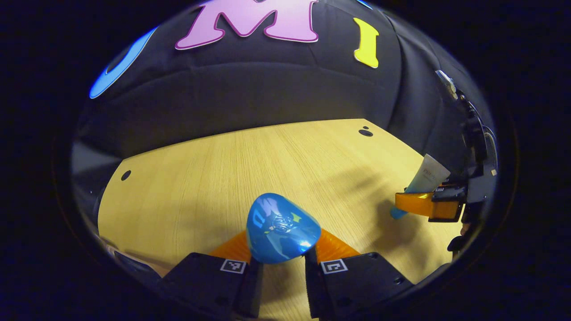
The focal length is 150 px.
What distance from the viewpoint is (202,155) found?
318 millimetres

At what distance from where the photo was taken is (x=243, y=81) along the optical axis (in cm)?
30.1

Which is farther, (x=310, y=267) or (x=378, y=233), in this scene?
(x=378, y=233)

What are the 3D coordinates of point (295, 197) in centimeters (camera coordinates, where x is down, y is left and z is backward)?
(6.4, -1.1, -23.8)

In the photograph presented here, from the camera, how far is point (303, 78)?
1.137 feet

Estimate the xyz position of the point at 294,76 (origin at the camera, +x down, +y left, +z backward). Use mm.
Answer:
(-278, -16, -334)

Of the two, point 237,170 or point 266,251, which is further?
point 237,170

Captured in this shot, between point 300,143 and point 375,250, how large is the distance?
1.064 ft

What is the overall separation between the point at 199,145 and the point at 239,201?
0.249 metres

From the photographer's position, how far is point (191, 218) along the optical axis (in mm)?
182

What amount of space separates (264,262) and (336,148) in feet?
1.141

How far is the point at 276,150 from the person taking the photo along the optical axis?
346 mm

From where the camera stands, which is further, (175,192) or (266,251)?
(175,192)

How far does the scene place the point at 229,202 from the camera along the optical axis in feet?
0.719

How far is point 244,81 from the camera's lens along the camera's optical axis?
301 mm

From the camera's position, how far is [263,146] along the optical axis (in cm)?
36.0

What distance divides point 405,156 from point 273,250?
0.496 metres
